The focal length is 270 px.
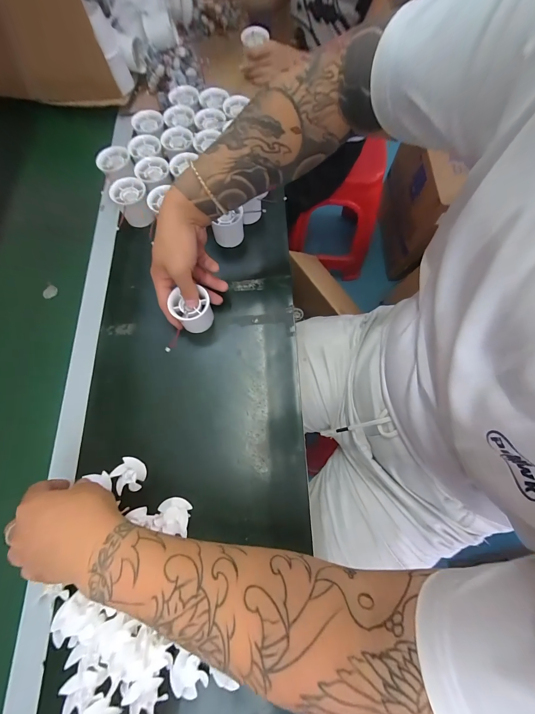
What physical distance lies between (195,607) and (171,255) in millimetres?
339

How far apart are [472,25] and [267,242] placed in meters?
0.32

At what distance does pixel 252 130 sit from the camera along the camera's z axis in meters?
0.28

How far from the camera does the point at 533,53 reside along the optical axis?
0.582ft

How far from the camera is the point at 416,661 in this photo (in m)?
0.17

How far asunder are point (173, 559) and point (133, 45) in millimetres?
886

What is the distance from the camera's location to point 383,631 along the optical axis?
0.18 m

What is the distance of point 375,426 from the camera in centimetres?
41.3

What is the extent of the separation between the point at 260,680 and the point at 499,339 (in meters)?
0.30

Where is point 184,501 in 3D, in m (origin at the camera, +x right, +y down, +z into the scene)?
(-0.103, 0.180, 0.335)

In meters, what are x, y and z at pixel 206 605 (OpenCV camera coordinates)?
(-0.045, 0.183, 0.198)

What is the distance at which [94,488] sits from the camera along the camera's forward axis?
0.28m

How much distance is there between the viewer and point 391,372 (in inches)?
15.56

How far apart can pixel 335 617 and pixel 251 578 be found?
65 mm

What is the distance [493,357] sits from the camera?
218 mm

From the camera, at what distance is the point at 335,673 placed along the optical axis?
0.563ft

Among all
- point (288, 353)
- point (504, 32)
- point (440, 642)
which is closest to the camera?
point (440, 642)

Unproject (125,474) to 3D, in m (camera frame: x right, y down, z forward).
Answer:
(-0.181, 0.150, 0.343)

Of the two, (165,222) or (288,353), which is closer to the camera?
(165,222)

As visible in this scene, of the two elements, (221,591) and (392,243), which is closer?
(221,591)

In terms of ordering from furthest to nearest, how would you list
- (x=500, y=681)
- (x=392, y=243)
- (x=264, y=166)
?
(x=392, y=243) > (x=264, y=166) > (x=500, y=681)

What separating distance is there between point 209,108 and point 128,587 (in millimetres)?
704

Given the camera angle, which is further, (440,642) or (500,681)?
(440,642)
